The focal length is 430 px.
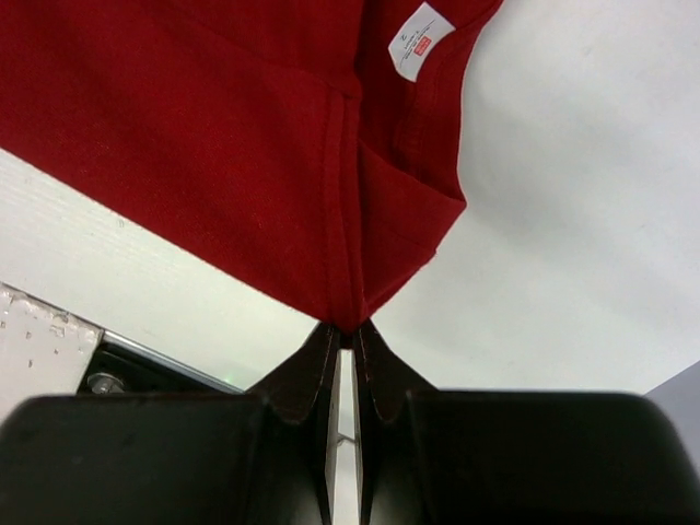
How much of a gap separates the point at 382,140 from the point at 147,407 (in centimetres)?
18.1

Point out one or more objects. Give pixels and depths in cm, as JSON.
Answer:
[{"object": "white label", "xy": [420, 41], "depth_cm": 17.9}]

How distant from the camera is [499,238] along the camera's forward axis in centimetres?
24.1

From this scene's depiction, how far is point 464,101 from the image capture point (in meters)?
0.202

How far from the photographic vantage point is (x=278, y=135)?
0.605ft

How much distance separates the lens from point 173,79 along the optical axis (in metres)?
0.178

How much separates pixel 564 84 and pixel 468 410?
207 mm

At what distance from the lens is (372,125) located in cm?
19.7

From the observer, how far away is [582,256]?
0.244 m

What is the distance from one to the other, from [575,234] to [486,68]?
106 mm

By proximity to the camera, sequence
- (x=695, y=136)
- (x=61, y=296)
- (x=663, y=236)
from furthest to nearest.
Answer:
(x=61, y=296), (x=663, y=236), (x=695, y=136)

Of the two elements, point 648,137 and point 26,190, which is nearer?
point 648,137

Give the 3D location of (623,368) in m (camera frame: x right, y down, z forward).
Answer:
(0.189, 0.073, 0.291)

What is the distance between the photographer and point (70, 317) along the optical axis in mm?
293

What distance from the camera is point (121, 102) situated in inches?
6.82

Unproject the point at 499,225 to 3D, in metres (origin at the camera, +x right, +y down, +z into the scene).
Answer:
(0.084, -0.019, 0.237)

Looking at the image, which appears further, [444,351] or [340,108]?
[444,351]

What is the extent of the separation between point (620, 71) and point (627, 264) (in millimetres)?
110
